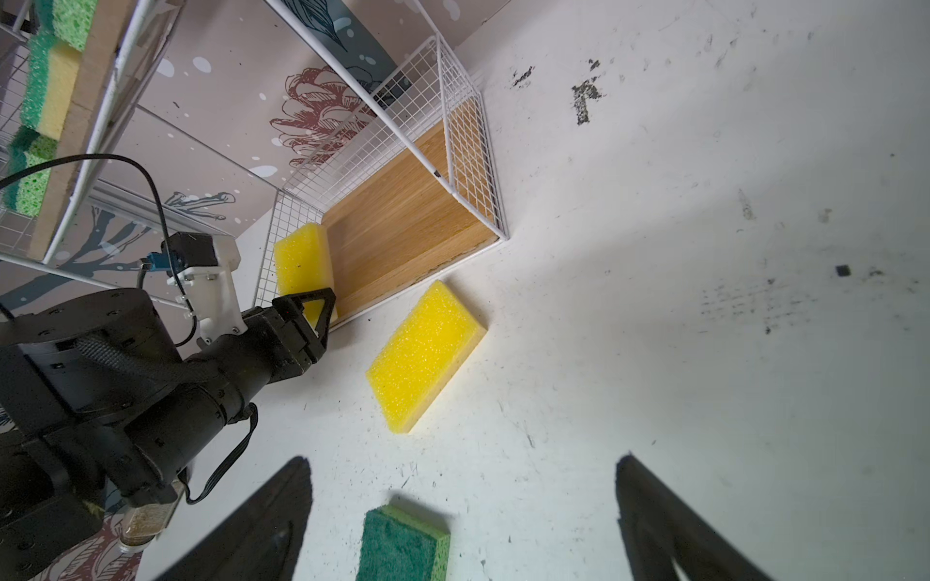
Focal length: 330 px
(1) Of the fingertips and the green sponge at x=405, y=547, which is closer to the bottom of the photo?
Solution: The green sponge at x=405, y=547 is nearer the bottom of the photo than the fingertips.
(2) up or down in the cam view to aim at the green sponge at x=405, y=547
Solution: Needs to go down.
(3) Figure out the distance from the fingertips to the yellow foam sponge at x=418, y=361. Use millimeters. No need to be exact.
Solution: Around 193 mm, I'd say.
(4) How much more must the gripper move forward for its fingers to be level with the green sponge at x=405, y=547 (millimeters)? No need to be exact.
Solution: Still 69 mm.
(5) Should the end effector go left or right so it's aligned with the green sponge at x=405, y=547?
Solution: Left, I think.
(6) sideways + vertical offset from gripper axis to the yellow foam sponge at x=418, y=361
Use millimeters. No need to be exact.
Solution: Go 36 mm left and 95 mm down.
